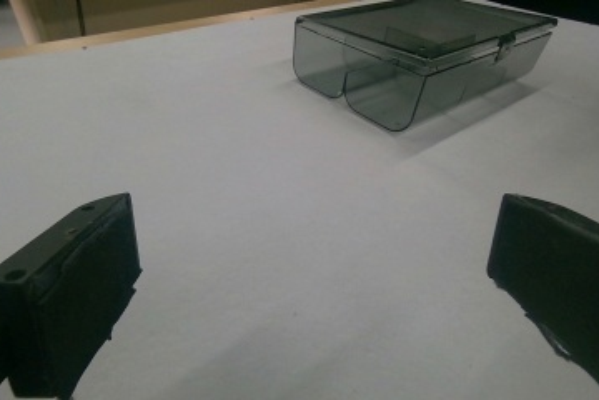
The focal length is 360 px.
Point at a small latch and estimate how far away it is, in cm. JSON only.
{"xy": [504, 49], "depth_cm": 26.3}
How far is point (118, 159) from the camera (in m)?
0.217
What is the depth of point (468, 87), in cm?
26.0
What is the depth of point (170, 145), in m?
0.230
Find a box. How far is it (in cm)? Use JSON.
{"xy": [421, 59], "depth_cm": 21.5}
